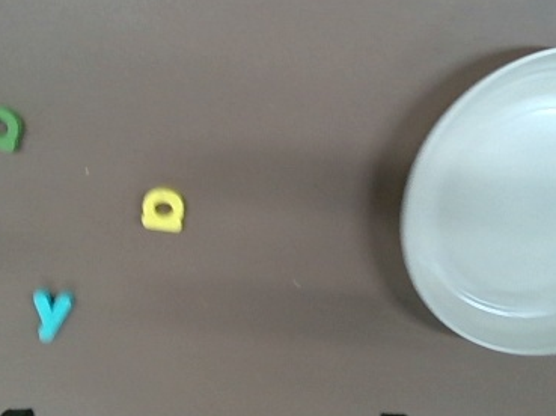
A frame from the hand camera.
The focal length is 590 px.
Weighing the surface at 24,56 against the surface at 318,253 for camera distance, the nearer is the surface at 24,56.
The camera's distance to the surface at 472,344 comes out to 16.2in.
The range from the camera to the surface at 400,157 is 14.4in.
